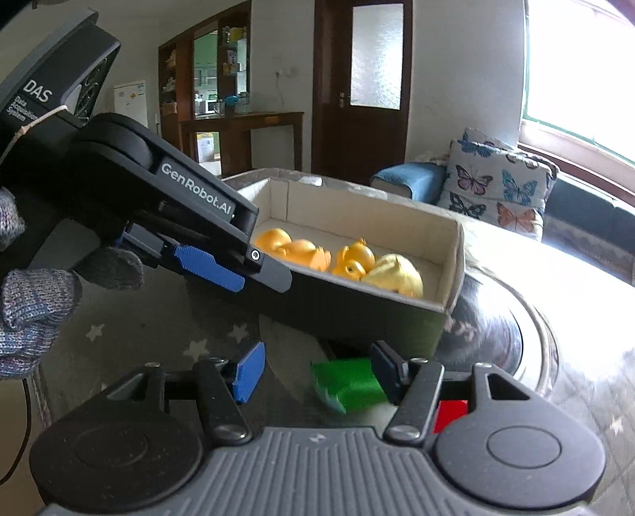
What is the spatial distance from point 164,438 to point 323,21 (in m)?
2.699

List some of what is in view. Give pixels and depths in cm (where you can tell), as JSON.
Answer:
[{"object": "red block", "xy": [450, 415]}, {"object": "green block", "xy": [349, 381], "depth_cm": 18.3}]

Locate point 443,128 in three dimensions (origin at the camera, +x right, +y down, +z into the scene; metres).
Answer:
(0.831, -0.954, 1.650)

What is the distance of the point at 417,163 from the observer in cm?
146.8

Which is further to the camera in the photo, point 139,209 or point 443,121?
point 443,121

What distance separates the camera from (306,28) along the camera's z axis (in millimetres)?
1845

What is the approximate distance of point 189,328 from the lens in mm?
258

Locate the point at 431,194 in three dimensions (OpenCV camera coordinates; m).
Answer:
(0.595, -0.411, 1.416)

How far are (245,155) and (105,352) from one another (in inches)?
115.06

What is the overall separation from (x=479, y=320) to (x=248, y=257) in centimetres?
25.6

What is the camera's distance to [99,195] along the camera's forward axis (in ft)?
0.297

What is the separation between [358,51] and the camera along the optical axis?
1974mm

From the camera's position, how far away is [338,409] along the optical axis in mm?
174

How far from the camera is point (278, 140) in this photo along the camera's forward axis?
8.306 ft

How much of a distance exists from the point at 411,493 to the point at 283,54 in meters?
2.861

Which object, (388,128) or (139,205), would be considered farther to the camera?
(388,128)

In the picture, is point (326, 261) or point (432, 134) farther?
point (432, 134)

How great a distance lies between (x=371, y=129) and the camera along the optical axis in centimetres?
215.2
